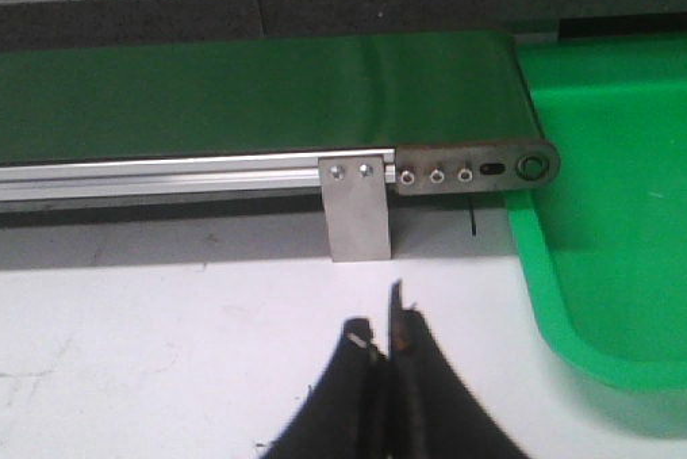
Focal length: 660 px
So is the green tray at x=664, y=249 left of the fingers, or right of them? right
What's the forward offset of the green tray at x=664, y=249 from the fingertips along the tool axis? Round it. 0.22 meters
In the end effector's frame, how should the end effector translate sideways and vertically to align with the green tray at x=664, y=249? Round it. right: 0.15 meters, then down: 0.09 meters
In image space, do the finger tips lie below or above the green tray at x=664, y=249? below
